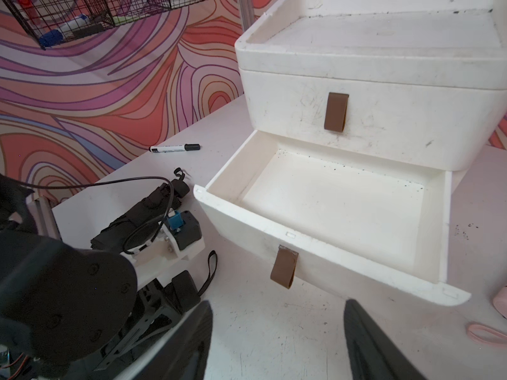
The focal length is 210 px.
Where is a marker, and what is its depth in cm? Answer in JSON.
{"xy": [189, 147], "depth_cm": 56.9}
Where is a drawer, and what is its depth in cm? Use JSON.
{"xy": [356, 210], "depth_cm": 28.3}
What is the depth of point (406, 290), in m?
0.156
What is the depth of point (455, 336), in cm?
25.3
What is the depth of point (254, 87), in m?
0.266
